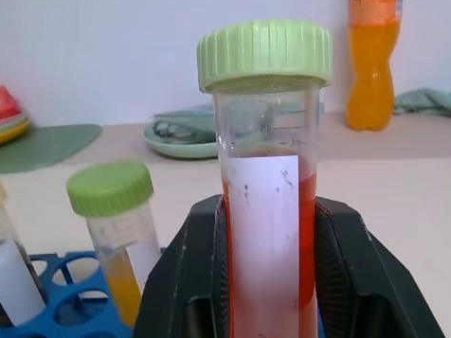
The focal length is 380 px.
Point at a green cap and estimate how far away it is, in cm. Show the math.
Pixel: (104, 189)
Edges: (70, 198), (150, 178)
Apparent size = √((150 − 70)² + (198 − 178)²) = 82 px
Actual size ≈ 3.4 cm
Depth = focal length × actual size ÷ apparent size = 380 × 3.4 ÷ 82 = 15.8 cm
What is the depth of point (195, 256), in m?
0.07
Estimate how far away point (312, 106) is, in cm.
8.8
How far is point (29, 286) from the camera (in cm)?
18.9
